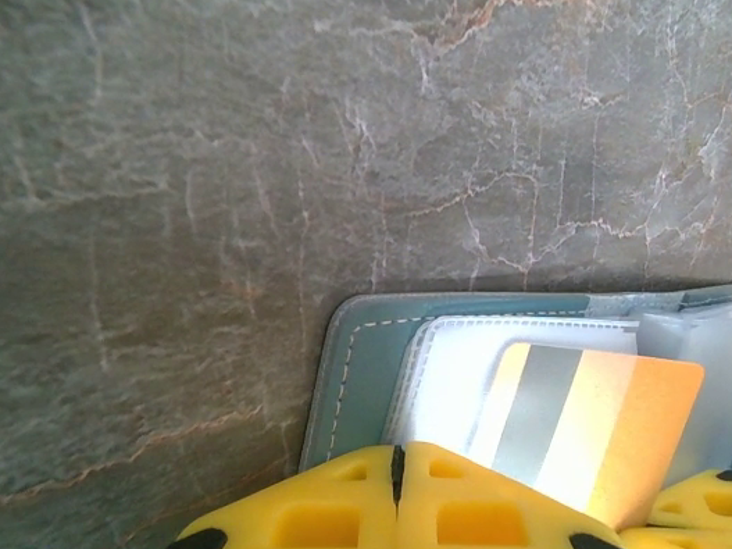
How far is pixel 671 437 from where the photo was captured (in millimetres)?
119

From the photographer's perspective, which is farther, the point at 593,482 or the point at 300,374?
the point at 593,482

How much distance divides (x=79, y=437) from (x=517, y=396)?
7.0 centimetres

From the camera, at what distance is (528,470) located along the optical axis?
10.7 centimetres

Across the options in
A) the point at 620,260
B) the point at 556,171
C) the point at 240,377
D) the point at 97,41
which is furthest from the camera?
the point at 620,260

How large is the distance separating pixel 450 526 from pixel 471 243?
0.043 m

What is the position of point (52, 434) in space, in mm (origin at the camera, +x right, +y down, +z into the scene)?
(-35, 18, 62)

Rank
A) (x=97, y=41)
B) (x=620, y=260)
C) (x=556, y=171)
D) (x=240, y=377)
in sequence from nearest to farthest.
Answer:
(x=97, y=41), (x=240, y=377), (x=556, y=171), (x=620, y=260)

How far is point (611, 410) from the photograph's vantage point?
11.0 cm

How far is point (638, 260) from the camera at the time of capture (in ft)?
0.412

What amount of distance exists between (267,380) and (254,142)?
0.033 m

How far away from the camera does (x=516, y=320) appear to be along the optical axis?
94mm

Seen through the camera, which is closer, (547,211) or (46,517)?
(46,517)

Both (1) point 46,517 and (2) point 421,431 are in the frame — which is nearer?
(1) point 46,517

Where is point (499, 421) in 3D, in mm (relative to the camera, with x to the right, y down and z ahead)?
(25, 27, 99)

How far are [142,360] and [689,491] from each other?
5.23 inches

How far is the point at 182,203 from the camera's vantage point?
61 mm

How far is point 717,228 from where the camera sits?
14.6 centimetres

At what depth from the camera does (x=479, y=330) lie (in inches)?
3.56

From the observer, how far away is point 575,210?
10.4 centimetres

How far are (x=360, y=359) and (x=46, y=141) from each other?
49 mm

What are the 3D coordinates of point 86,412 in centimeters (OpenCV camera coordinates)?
(-3.2, 1.6, 6.4)

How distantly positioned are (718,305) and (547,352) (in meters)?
0.078
